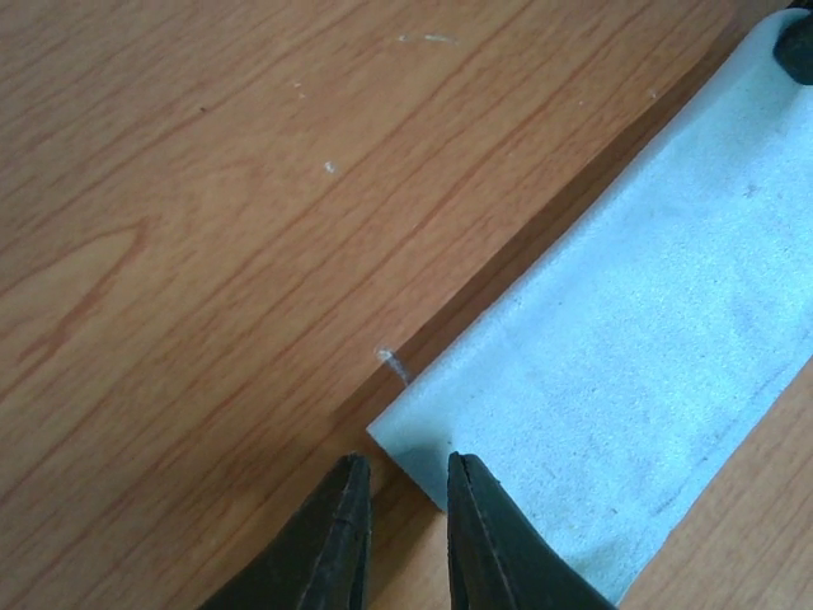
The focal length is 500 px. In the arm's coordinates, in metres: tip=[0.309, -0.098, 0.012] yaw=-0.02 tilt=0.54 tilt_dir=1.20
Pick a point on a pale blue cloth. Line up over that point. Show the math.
Pale blue cloth: at (607, 384)
Where the gripper would land: (407, 485)
Error right in the image ≈ 0.045 m
Error up in the image ≈ 0.019 m
Image right, in the arm's axes = (cos(yaw), sin(yaw)) = (cos(-0.02), sin(-0.02)) = (1.000, -0.020)
Image up, in the arm's axes = (-sin(yaw), cos(yaw)) = (0.020, 1.000)
Move = error right · image right + error up · image up = 0.045 · (1.000, -0.020) + 0.019 · (0.020, 1.000) = (0.045, 0.018) m
New position = tip + move = (0.309, -0.098) + (0.045, 0.018) = (0.354, -0.080) m
Length of the move = √(0.045² + 0.018²) = 0.048 m
Lined up before moving (within 0.02 m)? 0.048 ≥ 0.02, so no
